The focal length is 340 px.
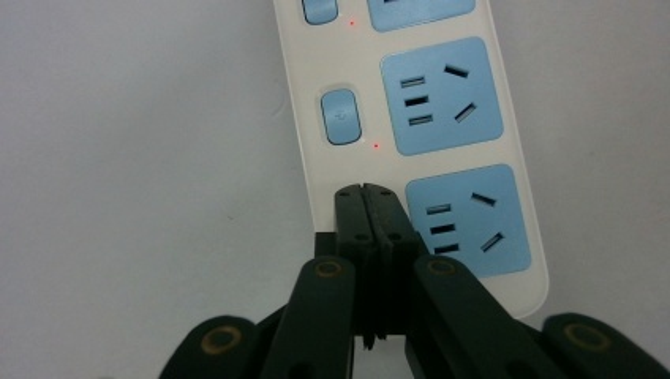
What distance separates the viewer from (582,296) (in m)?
0.132

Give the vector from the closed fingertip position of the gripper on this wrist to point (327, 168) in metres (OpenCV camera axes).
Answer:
(-0.013, -0.014, 0.002)

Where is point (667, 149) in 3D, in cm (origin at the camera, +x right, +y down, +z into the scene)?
(13.0, -1.5, 13.2)

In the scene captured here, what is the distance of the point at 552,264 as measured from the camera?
134mm

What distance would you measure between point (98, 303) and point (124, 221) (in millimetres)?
37

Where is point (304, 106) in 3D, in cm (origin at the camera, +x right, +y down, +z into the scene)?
(-1.0, -2.8, 11.6)

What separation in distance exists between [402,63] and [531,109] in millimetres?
63

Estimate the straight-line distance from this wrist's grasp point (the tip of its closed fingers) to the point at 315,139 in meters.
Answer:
0.029

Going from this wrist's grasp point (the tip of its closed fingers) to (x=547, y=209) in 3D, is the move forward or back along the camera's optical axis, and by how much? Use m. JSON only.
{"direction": "forward", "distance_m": 0.022}

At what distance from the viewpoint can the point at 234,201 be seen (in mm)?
145

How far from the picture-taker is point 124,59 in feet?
0.500

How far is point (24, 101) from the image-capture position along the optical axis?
6.13 inches

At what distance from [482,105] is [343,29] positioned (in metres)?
0.052

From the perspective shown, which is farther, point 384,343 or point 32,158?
point 32,158

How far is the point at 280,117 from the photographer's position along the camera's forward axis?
145 millimetres

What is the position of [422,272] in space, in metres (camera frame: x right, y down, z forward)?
(0.018, 0.017, 0.070)

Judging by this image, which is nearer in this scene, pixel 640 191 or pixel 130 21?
pixel 640 191

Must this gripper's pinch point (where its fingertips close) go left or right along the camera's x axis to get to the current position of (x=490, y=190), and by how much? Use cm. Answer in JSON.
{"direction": "right", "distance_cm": 3.9}

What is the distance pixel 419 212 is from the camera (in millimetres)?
110

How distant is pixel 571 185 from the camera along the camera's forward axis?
13.4cm

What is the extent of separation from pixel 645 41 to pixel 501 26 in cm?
5.5

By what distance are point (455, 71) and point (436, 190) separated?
39mm

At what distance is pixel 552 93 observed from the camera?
0.137 metres

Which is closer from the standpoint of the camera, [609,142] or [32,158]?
[609,142]

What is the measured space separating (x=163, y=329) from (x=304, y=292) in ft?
0.368
